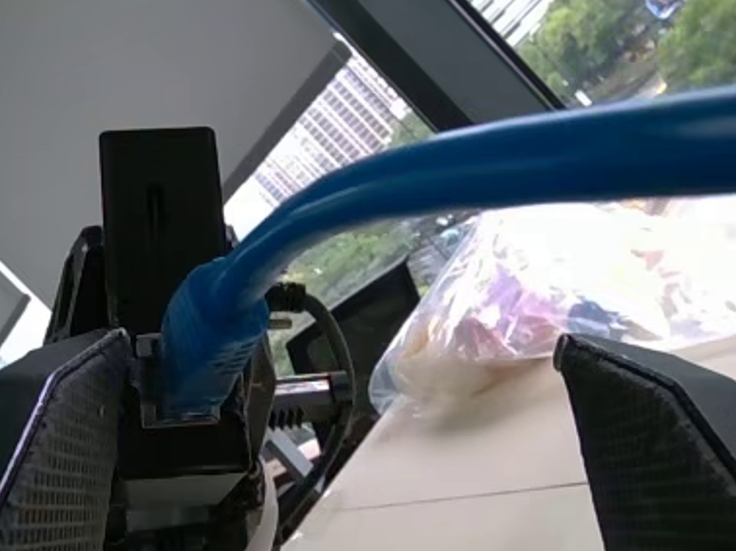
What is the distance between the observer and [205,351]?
94mm

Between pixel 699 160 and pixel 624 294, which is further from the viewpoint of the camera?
pixel 624 294

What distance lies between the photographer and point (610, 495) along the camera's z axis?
0.090m

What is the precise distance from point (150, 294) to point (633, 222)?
460 millimetres

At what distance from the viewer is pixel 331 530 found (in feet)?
2.100

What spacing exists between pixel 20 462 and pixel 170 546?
11.9cm

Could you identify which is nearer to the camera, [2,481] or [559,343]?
[2,481]

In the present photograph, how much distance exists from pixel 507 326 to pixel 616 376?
1.538 feet

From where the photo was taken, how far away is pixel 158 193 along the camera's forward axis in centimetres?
14.0

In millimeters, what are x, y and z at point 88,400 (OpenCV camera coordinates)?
(-31, 14, 81)

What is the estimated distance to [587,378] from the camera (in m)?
0.097

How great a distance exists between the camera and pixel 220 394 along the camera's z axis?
4.70 inches

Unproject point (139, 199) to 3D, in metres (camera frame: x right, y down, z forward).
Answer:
(-0.042, -0.014, 0.139)

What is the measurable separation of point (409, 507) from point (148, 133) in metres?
0.462

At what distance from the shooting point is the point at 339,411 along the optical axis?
0.696 ft

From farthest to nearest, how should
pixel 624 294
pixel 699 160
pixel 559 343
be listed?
pixel 624 294, pixel 559 343, pixel 699 160

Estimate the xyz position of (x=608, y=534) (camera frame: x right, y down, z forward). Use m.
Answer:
(0.028, 0.030, 0.091)

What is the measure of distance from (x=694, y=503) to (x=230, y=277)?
0.164 feet

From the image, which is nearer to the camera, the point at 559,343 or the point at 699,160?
the point at 699,160

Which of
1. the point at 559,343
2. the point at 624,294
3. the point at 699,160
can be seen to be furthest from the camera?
the point at 624,294

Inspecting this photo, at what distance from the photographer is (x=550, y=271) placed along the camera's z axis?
0.554 metres

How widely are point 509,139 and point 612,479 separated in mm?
48

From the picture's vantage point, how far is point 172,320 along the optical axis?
0.099 meters
